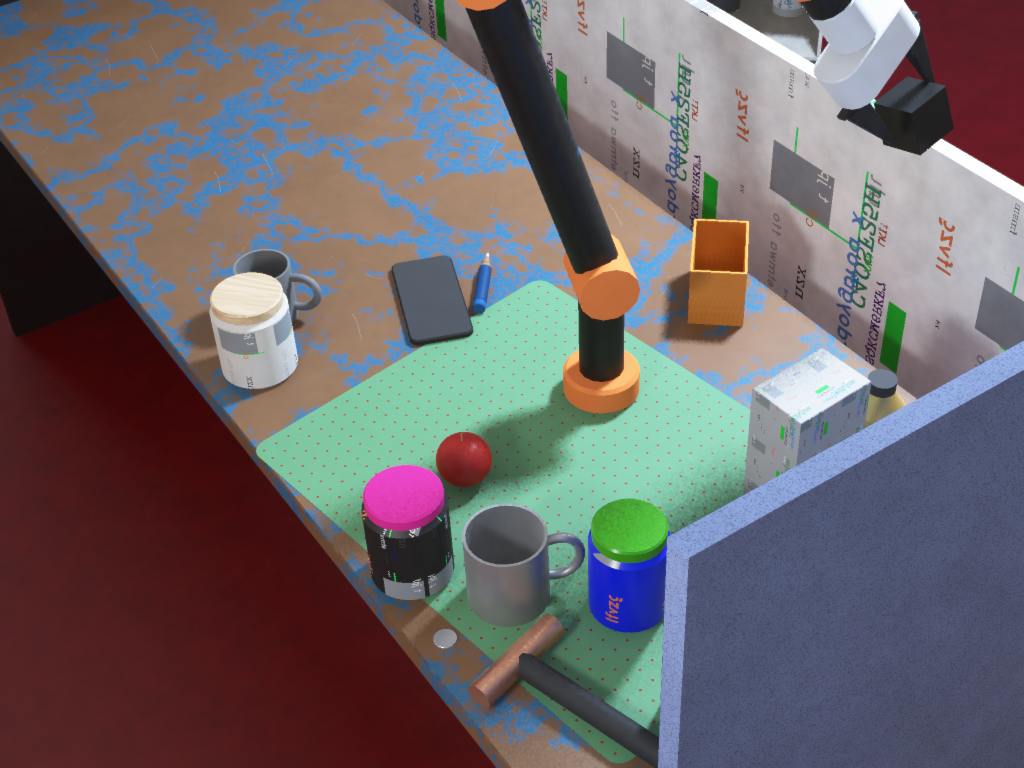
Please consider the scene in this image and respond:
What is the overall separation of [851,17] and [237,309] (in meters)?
0.73

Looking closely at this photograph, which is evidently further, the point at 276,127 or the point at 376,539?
the point at 276,127

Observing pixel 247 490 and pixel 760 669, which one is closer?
pixel 760 669

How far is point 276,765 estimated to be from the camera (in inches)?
84.26

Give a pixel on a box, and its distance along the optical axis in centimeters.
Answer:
(802, 415), 147.3 centimeters

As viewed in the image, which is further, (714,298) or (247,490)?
(247,490)

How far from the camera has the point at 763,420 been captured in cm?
151.4

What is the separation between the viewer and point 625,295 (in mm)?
1611

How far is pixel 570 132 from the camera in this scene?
149.5 cm

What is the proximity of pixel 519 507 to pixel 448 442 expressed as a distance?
0.16 m

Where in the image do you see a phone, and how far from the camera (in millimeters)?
[431, 300], 1866 millimeters

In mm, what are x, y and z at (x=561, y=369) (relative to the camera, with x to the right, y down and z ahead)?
(58, -17, 1772)

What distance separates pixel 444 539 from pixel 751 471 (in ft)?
1.09

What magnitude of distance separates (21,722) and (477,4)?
1.38 meters

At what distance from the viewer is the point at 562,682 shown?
1404mm

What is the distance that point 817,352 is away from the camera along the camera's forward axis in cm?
154.1

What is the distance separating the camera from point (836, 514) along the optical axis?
0.95 meters

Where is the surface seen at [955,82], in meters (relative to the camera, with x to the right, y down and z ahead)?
(1.004, -0.682, 3.432)

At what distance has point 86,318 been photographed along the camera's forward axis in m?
2.92
